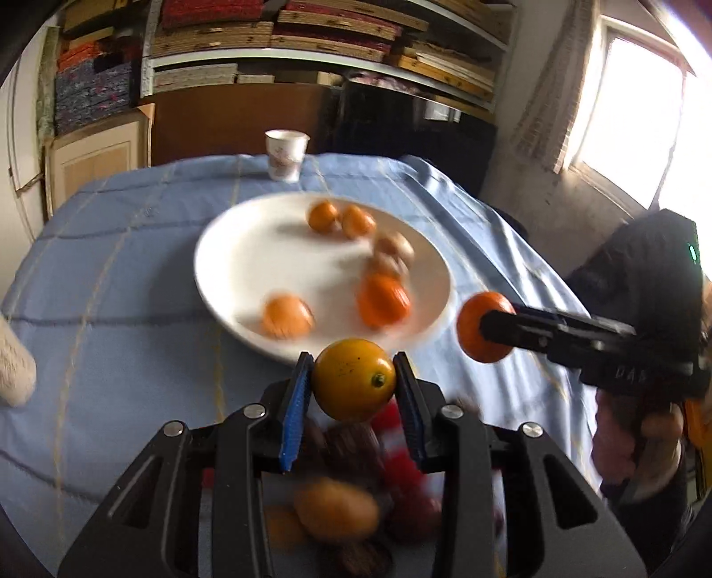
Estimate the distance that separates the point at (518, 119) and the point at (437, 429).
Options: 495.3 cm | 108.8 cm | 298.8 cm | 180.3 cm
180.3 cm
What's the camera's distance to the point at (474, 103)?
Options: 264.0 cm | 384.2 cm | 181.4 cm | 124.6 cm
124.6 cm
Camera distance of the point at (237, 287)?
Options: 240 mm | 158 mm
240 mm
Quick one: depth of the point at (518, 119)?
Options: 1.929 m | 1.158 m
1.158 m
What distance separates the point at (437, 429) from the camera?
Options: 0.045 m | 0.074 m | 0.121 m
0.074 m
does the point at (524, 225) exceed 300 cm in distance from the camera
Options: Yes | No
No
